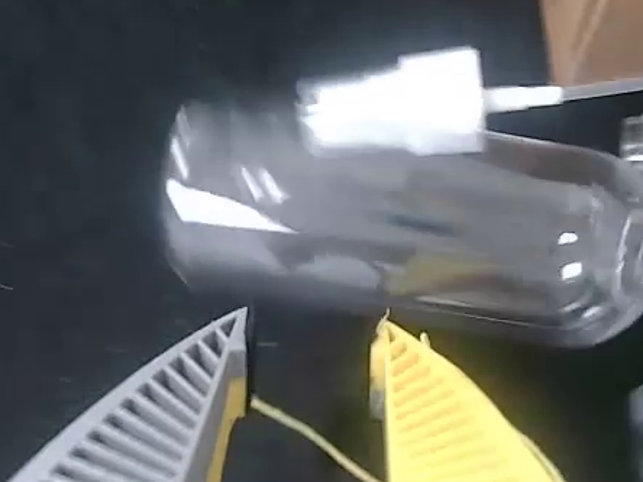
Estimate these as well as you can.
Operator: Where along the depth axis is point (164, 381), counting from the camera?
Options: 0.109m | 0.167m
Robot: 0.109m
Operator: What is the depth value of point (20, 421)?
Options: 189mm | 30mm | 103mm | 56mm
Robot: 189mm
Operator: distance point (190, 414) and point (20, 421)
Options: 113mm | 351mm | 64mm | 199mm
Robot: 113mm
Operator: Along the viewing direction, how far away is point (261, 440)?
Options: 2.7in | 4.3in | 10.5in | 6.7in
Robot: 6.7in
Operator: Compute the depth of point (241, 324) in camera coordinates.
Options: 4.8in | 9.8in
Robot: 4.8in
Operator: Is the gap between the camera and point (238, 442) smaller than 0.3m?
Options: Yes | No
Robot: Yes
